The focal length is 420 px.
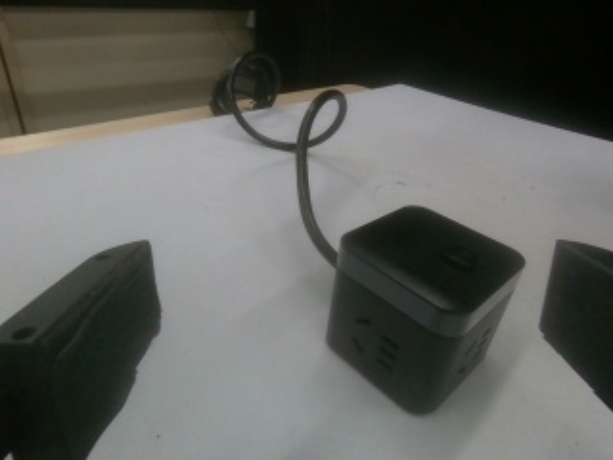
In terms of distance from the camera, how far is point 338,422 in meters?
0.160

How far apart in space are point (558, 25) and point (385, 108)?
365 millimetres

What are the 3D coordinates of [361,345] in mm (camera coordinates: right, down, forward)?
(23, 48, 173)

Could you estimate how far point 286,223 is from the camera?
0.283 meters

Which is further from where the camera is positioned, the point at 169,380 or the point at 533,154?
the point at 533,154

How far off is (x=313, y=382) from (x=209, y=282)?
0.082 meters

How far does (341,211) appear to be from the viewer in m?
0.303

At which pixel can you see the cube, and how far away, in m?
[422, 299], 0.142 m

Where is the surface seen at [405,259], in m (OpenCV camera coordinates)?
(0.037, 0.011, 0.157)

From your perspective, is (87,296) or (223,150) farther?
(223,150)

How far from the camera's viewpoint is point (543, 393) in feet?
0.592

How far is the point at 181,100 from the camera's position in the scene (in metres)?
1.643

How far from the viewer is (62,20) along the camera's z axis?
1.244 metres

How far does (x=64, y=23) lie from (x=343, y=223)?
1.382 meters

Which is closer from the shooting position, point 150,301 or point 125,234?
point 150,301

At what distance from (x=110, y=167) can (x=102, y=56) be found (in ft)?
4.196

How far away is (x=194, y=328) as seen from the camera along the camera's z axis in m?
0.195

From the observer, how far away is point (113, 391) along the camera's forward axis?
70 mm
